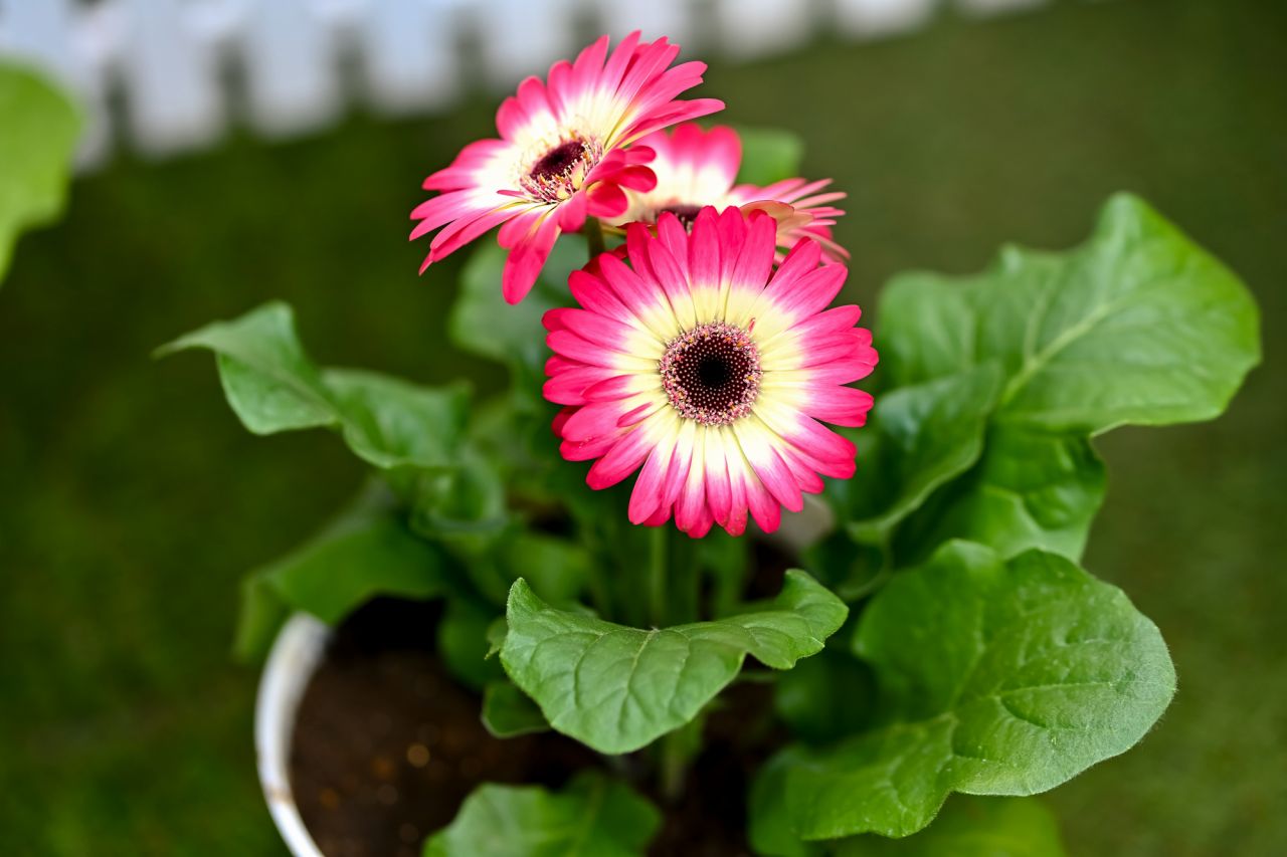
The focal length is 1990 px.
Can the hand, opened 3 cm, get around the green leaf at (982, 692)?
no
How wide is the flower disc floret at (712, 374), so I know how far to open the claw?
~2.5 cm
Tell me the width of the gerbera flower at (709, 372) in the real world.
~7.8 cm
